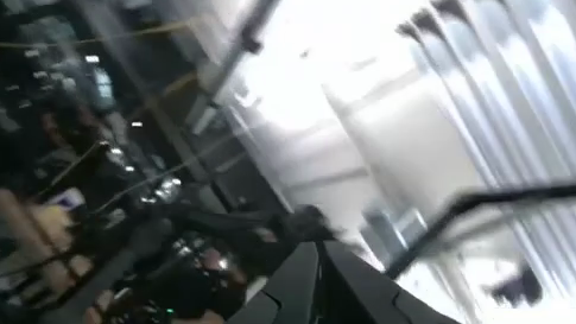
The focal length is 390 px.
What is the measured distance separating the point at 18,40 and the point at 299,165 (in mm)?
3352

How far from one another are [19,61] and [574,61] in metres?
4.882

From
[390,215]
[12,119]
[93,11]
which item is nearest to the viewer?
[390,215]

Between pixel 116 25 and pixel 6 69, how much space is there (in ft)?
4.264

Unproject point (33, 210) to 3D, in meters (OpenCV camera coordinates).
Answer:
(-1.298, 0.249, 1.935)

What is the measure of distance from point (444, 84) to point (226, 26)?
2.637 metres

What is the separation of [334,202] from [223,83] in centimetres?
171.2

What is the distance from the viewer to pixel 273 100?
3898 millimetres

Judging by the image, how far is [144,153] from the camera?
4.650m

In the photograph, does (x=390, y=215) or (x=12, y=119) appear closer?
(x=390, y=215)

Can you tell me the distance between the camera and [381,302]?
6.8 cm

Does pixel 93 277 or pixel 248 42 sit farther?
pixel 248 42

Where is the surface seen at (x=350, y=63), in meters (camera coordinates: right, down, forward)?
(0.459, -0.713, 2.844)

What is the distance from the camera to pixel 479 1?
184.2cm

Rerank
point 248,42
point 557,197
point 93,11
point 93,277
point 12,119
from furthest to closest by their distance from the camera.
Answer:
point 93,11
point 12,119
point 248,42
point 557,197
point 93,277

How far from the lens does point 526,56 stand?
1.816m

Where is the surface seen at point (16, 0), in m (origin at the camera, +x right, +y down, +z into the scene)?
(-2.995, -1.775, 4.297)

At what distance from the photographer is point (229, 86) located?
3.259m

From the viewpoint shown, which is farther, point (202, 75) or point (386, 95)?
point (202, 75)

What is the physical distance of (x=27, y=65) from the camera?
4205 millimetres

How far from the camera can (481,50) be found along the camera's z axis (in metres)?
1.952

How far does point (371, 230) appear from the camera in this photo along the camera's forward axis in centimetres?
323.2

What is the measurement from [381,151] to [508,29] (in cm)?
144.8
